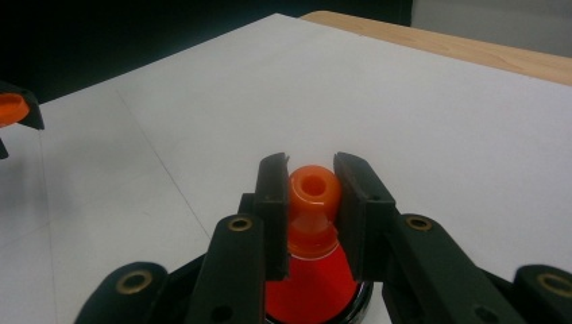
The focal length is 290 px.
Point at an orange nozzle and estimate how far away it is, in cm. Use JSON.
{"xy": [315, 184], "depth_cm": 9.2}
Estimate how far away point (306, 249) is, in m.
0.094
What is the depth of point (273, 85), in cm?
32.2
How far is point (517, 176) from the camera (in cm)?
18.4
